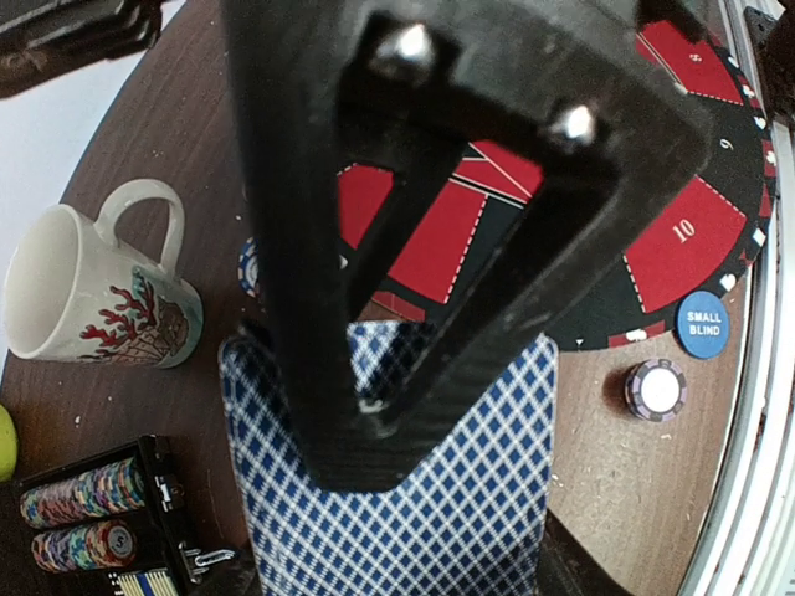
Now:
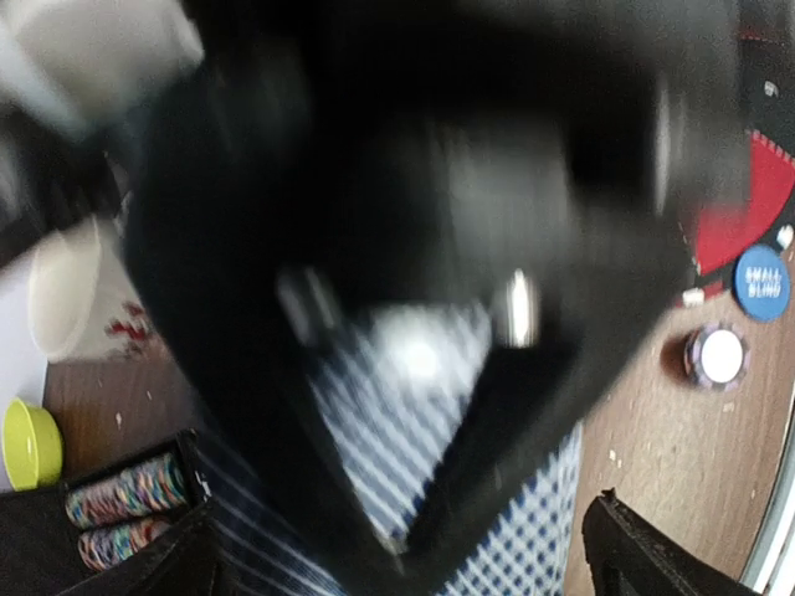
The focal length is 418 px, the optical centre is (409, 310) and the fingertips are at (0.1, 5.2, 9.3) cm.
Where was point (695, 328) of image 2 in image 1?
[635, 364]
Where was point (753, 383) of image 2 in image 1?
[689, 415]
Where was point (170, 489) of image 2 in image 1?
[130, 493]
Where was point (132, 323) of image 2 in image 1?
[106, 329]
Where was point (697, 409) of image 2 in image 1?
[636, 437]
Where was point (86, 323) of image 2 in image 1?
[62, 327]
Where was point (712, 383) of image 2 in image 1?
[650, 412]
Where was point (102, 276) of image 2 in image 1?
[82, 282]
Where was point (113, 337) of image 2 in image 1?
[87, 341]
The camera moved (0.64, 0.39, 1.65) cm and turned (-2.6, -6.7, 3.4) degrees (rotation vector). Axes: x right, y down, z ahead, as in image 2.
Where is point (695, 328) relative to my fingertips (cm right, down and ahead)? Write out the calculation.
Same point in image 1: (635, 364)
Lens distortion: too large to triangulate
Depth by eye ~ 21.9 cm
Right of the camera ~ 17.8 cm
Down from the camera ~ 1.1 cm
Offset = (right, down, depth) - fingertips = (17.8, 1.1, 21.9) - (0.1, 5.2, 9.3) = (17.7, -4.1, 12.6) cm
Would the fingertips close on that exact spot? no
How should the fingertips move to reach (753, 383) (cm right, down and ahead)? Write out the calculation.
Same point in image 1: (689, 415)
Lens distortion: too large to triangulate
Depth by eye ~ 20.2 cm
Right of the camera ~ 22.0 cm
Down from the camera ~ 4.7 cm
Offset = (right, down, depth) - fingertips = (22.0, 4.7, 20.2) - (0.1, 5.2, 9.3) = (21.9, -0.5, 10.9) cm
Would the fingertips close on that exact spot? no
